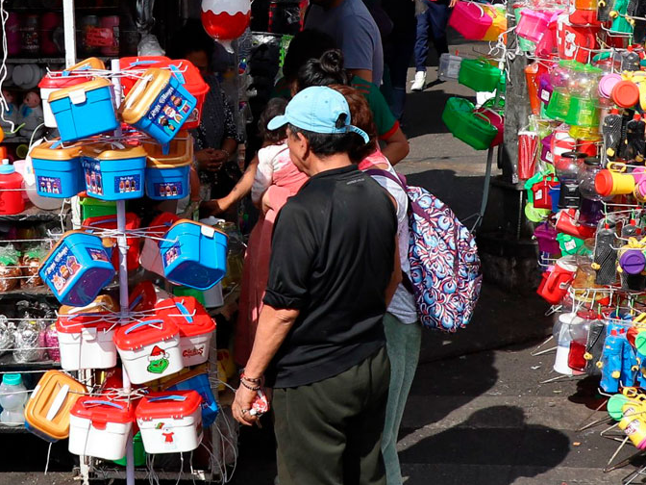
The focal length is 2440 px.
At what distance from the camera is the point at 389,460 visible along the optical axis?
9132mm

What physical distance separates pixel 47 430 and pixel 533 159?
5465mm

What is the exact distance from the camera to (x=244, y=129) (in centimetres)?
1299

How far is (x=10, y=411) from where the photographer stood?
406 inches

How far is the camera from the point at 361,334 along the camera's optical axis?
26.1 feet

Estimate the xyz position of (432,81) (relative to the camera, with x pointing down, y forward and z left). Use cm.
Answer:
(-181, 2738, -123)

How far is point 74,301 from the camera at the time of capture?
28.1 ft

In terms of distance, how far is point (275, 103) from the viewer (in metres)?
10.6

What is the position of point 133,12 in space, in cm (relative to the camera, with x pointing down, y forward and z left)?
(-116, 1235, 96)

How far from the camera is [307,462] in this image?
8.05 metres

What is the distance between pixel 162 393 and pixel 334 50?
1.96 m

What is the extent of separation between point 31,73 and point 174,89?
12.6ft

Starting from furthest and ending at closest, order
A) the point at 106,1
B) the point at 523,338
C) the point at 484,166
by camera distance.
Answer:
1. the point at 484,166
2. the point at 523,338
3. the point at 106,1

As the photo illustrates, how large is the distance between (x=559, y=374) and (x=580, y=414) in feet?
3.40

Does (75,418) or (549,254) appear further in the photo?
(549,254)

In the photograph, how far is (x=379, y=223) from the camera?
7.85m

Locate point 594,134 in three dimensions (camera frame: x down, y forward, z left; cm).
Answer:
(-53, 1185, -132)

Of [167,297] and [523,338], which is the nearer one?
[167,297]

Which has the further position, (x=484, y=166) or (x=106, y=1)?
(x=484, y=166)

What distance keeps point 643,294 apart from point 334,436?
136 inches

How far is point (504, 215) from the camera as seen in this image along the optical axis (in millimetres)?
16118

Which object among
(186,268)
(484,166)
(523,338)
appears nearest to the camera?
(186,268)

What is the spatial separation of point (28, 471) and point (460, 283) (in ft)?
9.94
